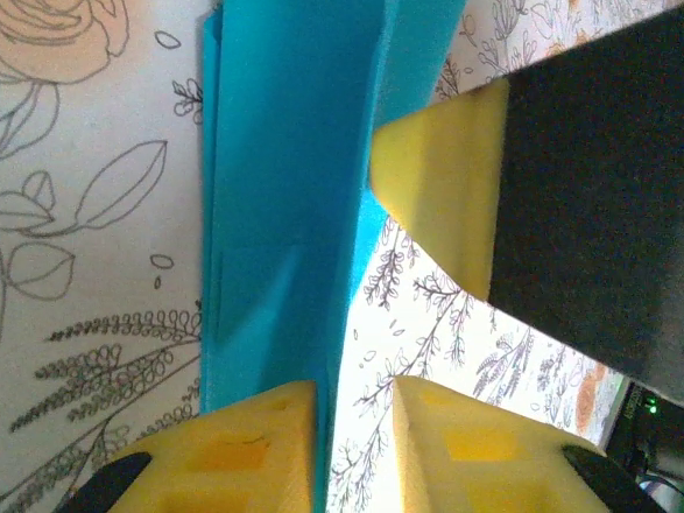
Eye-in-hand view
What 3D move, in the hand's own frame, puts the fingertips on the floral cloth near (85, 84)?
left by 44 mm, up by 62 mm, forward by 7 mm
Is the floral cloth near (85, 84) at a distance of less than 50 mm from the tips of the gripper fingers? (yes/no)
no
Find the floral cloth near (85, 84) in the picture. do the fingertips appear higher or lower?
lower
